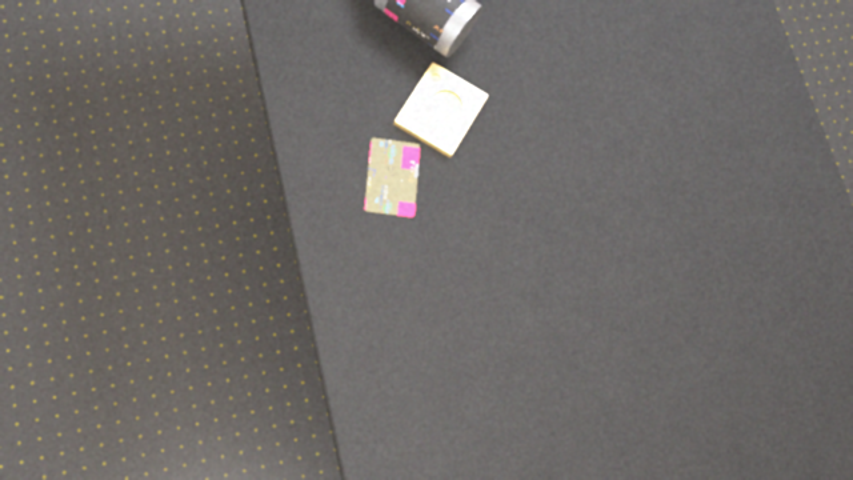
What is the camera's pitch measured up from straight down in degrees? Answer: 21
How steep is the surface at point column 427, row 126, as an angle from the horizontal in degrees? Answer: 0
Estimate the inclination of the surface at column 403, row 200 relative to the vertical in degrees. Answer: 90
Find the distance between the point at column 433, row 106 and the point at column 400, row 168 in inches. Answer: 3
